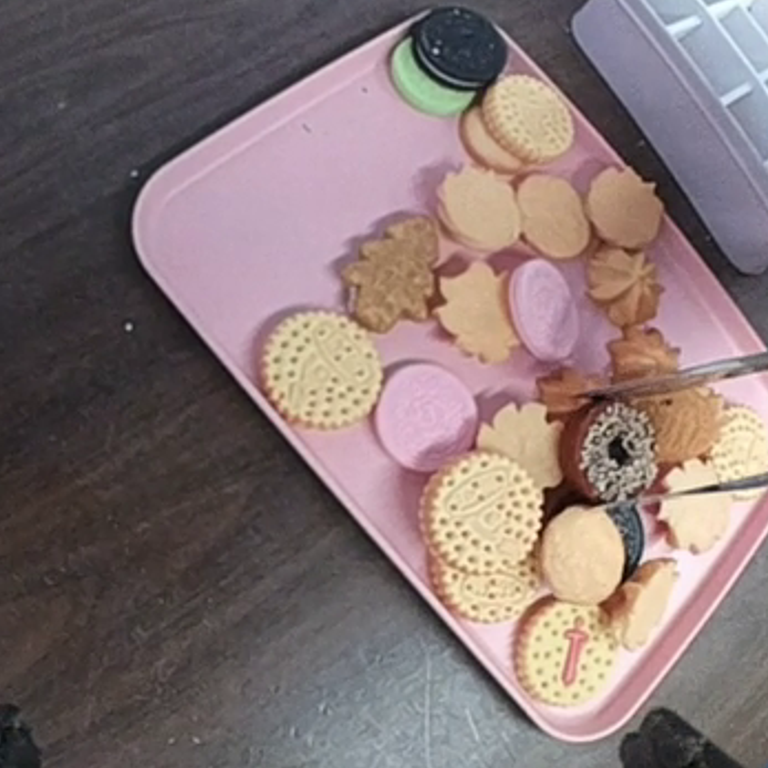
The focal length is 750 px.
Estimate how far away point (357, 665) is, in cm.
27.8
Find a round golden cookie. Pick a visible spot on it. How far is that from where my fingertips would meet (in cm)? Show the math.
Where the fingertips would meet: at (333, 761), depth ≈ 9.3 cm
Round golden cookie: at (322, 372), depth ≈ 28.7 cm
Forward = object depth − fingertip depth = 28.7 − 9.3 = 19.4 cm
Right of the fingertips ≈ -0.2 cm
Down from the fingertips ≈ -5.4 cm
Total distance = √(forward² + right² + down²) = √(19.4² + (-0.2)² + (-5.4)²) = 20.1 cm
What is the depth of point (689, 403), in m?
0.300
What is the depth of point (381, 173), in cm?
32.5
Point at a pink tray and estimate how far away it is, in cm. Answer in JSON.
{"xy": [248, 224], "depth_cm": 30.6}
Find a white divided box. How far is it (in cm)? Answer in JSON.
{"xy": [720, 47], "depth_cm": 33.7}
